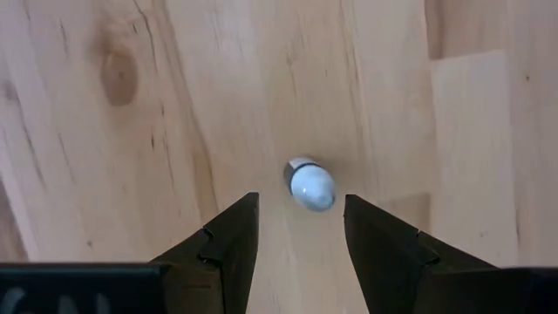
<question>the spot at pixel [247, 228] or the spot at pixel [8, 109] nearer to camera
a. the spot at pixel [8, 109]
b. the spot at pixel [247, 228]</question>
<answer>b. the spot at pixel [247, 228]</answer>
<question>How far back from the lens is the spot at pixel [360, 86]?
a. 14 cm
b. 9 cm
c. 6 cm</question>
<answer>a. 14 cm</answer>
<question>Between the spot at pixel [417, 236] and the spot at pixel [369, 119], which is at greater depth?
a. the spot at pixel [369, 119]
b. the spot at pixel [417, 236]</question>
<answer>a. the spot at pixel [369, 119]</answer>
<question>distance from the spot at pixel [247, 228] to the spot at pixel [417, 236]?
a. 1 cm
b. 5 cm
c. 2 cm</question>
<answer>b. 5 cm</answer>
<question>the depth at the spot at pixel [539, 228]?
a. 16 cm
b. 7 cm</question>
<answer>a. 16 cm</answer>
